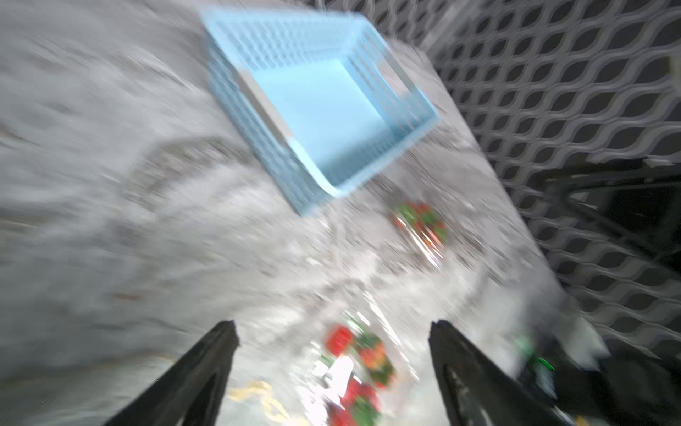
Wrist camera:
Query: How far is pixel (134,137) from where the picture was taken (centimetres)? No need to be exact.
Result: 23
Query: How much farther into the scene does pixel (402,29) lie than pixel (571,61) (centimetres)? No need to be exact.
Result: 14
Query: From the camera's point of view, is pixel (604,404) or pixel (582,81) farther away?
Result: pixel (582,81)
